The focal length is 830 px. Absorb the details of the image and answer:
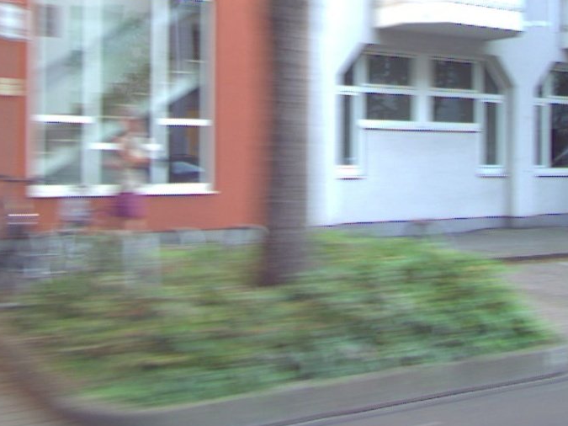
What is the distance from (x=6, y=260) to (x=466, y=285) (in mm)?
3852

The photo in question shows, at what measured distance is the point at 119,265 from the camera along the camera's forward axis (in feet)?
18.9

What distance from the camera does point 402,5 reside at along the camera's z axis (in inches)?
512

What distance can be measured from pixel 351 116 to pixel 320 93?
1.01 m

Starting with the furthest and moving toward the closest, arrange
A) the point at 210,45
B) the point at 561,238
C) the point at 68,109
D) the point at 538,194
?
1. the point at 538,194
2. the point at 561,238
3. the point at 210,45
4. the point at 68,109

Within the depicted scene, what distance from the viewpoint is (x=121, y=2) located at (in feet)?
43.4

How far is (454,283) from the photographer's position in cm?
620

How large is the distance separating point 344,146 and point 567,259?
4.06m

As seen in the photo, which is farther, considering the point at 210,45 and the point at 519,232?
the point at 519,232

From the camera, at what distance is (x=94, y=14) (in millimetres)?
12999

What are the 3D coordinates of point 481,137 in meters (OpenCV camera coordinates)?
(3.84, -1.44, 16.52)

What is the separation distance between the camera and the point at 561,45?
16336 mm

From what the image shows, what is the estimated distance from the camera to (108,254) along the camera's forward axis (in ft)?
18.9

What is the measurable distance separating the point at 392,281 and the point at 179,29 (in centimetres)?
1042

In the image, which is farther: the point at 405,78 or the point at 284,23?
the point at 405,78

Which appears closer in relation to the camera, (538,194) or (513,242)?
(513,242)

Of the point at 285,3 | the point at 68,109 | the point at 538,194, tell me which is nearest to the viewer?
the point at 285,3

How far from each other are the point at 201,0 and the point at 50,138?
3.08 metres

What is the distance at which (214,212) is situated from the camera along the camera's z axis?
12.4 metres

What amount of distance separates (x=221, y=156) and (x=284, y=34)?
22.6ft

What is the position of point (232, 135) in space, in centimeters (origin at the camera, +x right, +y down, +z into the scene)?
(-80, -113, 1252)

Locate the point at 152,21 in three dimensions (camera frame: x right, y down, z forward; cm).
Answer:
(-190, -266, 1170)

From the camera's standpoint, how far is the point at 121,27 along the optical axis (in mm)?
13269
